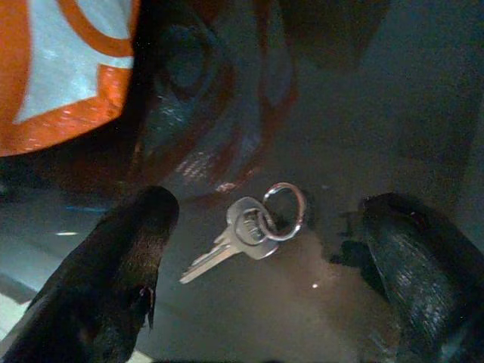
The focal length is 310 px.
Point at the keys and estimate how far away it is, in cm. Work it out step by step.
Pixel: (246, 234)
Endpoints: (229, 207), (249, 255)
Apparent size = √((249 − 229)² + (255 − 207)²) = 52 px
Actual size ≈ 2.5 cm
Distance from the camera = focal length × actual size / apparent size = 310 × 2.5 / 52 = 14.9 cm
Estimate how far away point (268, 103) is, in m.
0.149
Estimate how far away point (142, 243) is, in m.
0.074
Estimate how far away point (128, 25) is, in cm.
16.6
